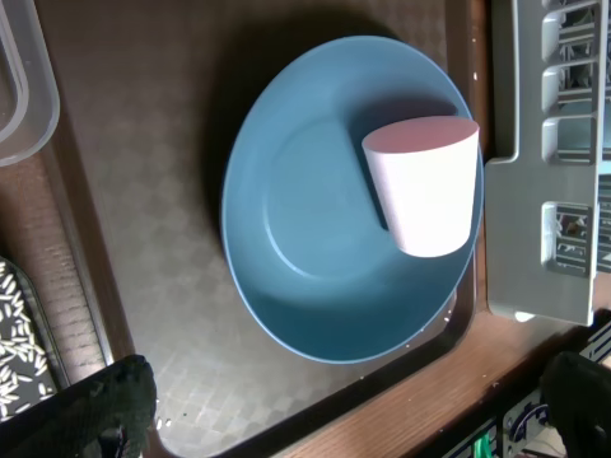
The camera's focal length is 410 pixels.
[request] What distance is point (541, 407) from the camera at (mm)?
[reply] It's 456 millimeters away.
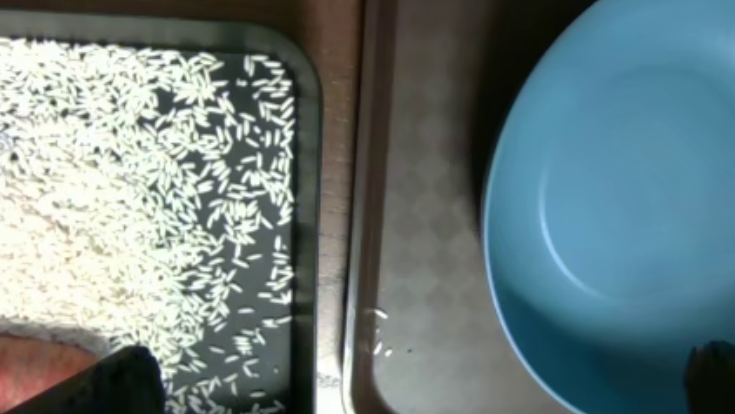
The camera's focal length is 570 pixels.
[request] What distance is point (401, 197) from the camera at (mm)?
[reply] It's 251 millimeters away.
